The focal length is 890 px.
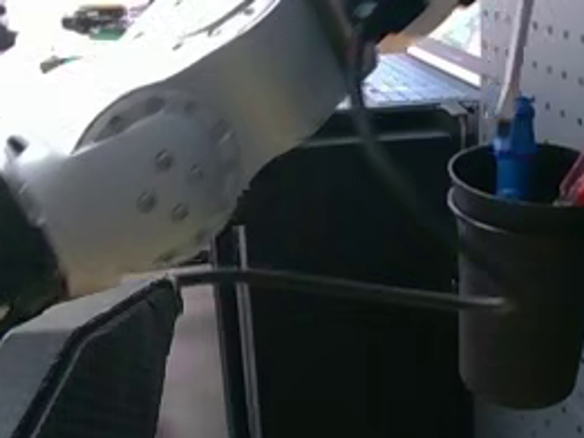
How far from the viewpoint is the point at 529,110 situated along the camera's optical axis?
0.405 meters

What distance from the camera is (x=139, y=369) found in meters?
0.095

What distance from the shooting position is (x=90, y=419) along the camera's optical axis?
0.268 feet

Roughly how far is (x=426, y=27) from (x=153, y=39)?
9.0cm

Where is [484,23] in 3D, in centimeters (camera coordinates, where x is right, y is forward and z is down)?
(13.8, 61.7, -14.0)

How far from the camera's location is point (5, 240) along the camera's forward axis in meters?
0.230

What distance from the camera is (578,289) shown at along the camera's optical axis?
1.250ft

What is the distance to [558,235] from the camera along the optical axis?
0.365 metres

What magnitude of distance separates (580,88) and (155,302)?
421 millimetres

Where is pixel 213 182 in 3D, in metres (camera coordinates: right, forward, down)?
(-0.021, 0.255, -0.010)

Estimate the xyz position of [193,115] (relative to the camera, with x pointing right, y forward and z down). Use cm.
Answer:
(-2.6, 24.4, -2.8)

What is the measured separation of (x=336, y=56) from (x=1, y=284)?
0.116 m

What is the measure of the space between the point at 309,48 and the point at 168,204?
0.062 m

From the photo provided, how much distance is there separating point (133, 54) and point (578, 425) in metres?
0.389

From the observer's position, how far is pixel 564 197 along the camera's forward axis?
0.371 m

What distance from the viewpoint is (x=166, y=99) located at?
237 millimetres

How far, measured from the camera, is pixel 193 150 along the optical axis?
246mm
